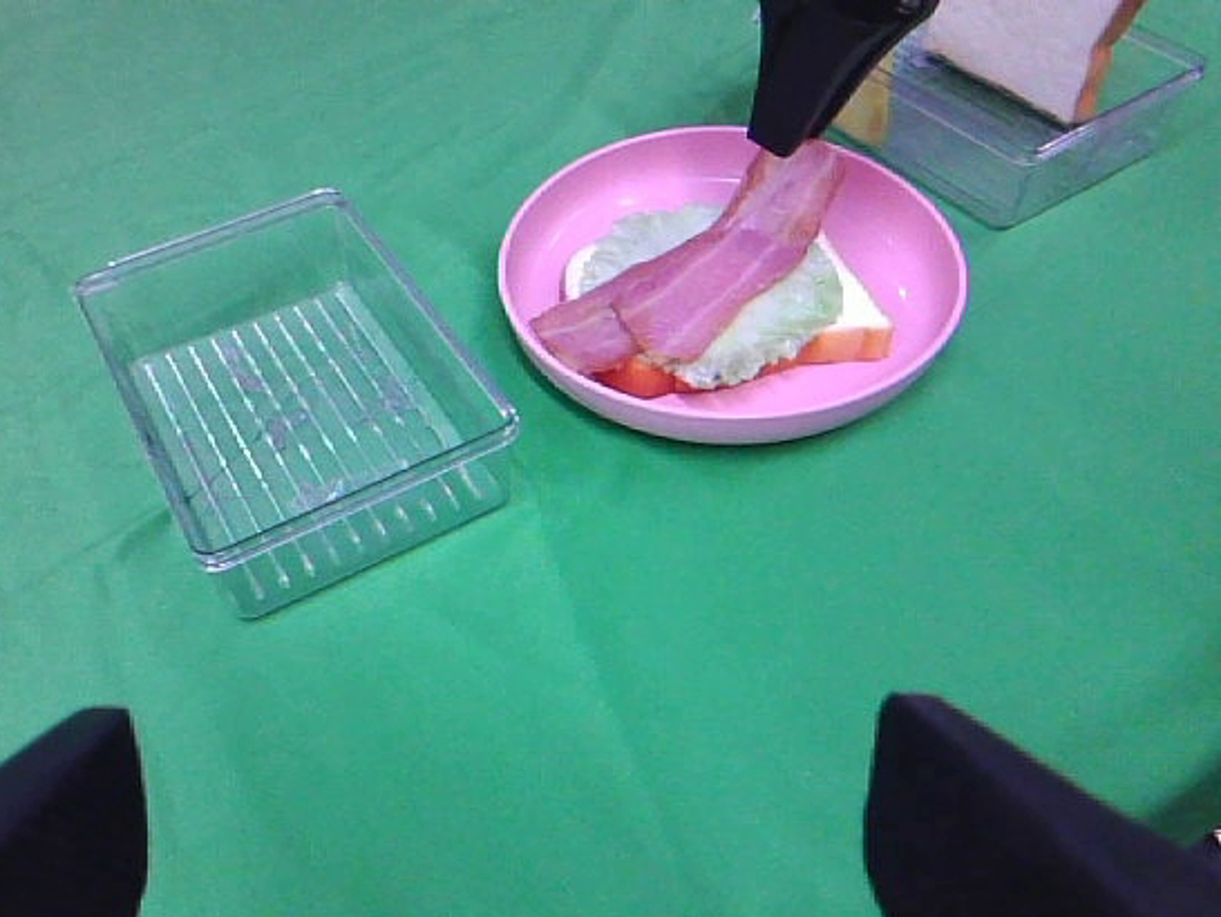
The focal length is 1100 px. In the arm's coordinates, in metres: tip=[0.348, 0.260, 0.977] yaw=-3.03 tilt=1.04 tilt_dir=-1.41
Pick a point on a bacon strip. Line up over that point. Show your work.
Bacon strip: pixel (663, 312)
Spot straight below the gripper: below the picture
Gap right in the picture ≈ 0.058 m
Gap up in the picture ≈ 0.315 m
Picture right, in the arm's axes = (cos(yaw), sin(yaw)) = (cos(-3.03), sin(-3.03)) = (-0.994, -0.111)
Picture up, in the arm's axes = (-sin(yaw), cos(yaw)) = (0.111, -0.994)
Move = gap right * picture right + gap up * picture up = 0.058 * (-0.994, -0.111) + 0.315 * (0.111, -0.994) = (-0.023, -0.320) m
Goal = tip + move = (0.348, 0.260) + (-0.023, -0.320) = (0.325, -0.060) m
Distance to move = sqrt((-0.023)^2 + (-0.320)^2) = 0.321 m
Lined up before moving (within 0.02 m)? 0.321 >= 0.02, so no
